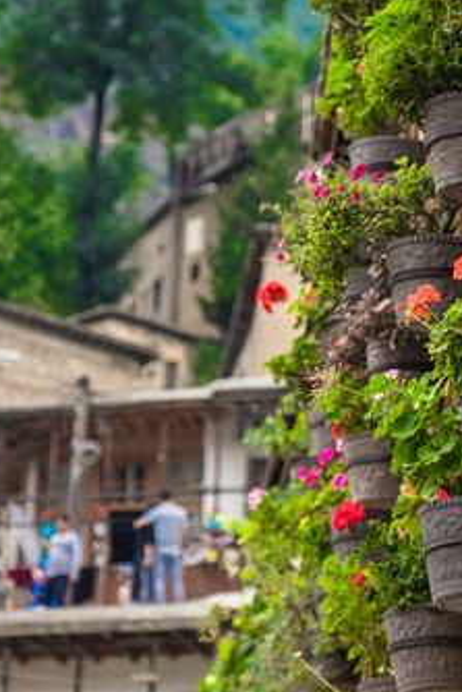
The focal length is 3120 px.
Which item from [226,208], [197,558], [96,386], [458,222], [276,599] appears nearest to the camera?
[458,222]

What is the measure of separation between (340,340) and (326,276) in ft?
0.95

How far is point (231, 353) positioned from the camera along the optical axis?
54705 mm

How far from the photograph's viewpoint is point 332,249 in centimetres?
1298

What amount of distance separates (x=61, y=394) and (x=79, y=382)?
703 centimetres

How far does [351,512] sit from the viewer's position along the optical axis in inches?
523

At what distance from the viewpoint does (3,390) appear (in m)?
56.1

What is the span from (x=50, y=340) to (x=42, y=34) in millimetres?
23651

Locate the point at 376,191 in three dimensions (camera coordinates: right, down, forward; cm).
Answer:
(58, -62, 1251)

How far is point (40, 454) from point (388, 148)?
37.1 metres

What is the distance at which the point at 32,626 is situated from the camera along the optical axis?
44.7 metres

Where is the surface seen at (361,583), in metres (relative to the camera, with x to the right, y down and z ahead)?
(0.54, 0.99, 13.03)

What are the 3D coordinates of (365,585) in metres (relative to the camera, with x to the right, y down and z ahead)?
(0.56, 0.99, 12.98)

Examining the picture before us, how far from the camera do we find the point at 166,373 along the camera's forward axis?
6371 centimetres

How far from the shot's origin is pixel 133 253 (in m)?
77.8

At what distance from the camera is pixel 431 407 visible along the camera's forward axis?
1008cm

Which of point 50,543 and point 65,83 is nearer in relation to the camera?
point 50,543

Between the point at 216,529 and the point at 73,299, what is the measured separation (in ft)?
104

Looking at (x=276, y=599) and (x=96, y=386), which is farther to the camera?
(x=96, y=386)

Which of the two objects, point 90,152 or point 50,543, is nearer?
point 50,543

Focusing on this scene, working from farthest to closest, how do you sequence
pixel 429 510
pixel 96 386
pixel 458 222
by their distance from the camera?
pixel 96 386, pixel 458 222, pixel 429 510

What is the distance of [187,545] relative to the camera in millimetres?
47161

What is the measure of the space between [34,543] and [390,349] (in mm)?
37961
